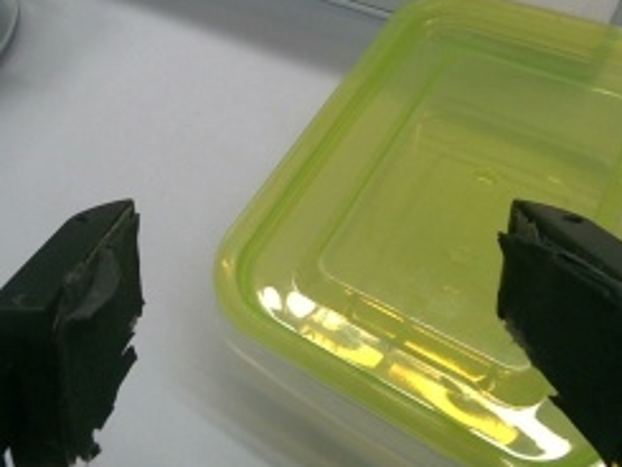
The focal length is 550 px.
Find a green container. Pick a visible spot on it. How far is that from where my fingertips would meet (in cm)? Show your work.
Where the fingertips would meet: at (316, 237), depth ≈ 11.2 cm
Green container: at (483, 234), depth ≈ 20.2 cm
Forward = object depth − fingertip depth = 20.2 − 11.2 = 9.0 cm
Right of the fingertips ≈ 6.8 cm
Down from the fingertips ≈ 0.4 cm
Distance = √(forward² + right² + down²) = √(9.0² + 6.8² + 0.4²) = 11.3 cm
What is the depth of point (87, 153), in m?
0.253
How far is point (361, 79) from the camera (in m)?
0.187
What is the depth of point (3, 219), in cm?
23.8
